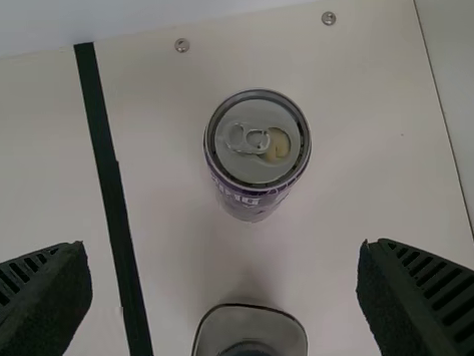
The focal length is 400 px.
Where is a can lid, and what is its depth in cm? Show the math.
Position in the image: (257, 138)
Edges: (214, 139), (301, 139)
Size in pixels = 301 - 214 = 87 px
Real size ≈ 4.4 cm
Distance from the camera = focal length * real size / size in pixels = 400 * 4.4 / 87 = 20.2 cm
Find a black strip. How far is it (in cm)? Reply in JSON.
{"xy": [138, 339], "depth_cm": 33.8}
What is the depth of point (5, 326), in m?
0.077
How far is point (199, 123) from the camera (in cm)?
35.5
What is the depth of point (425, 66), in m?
0.365
